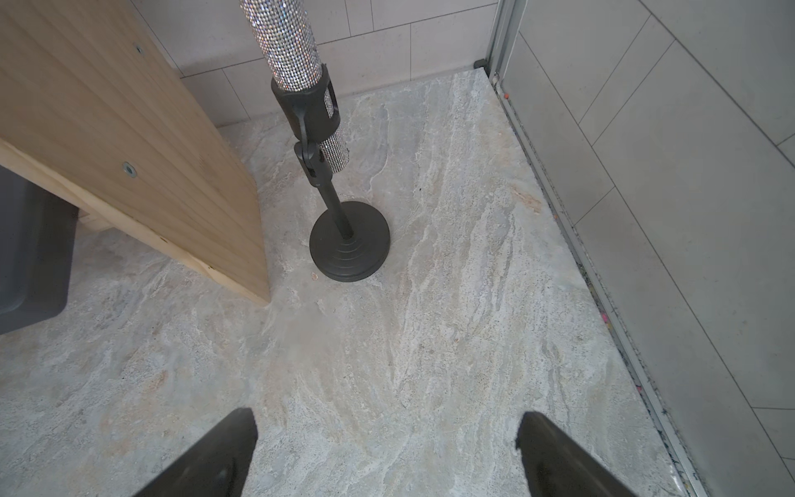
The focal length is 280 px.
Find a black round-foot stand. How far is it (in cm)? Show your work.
Location: (349, 259)
Endpoints: (313, 260), (387, 224)
Span in pixels = √((387 - 313)² + (260 - 224)²) = 82 px
Real span ≈ 11.1 cm
Distance from the camera = focal length × real span / span in pixels = 280 × 11.1 / 82 = 37.9 cm
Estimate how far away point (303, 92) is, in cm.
21.9
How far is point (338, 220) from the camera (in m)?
0.339
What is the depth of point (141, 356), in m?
0.365
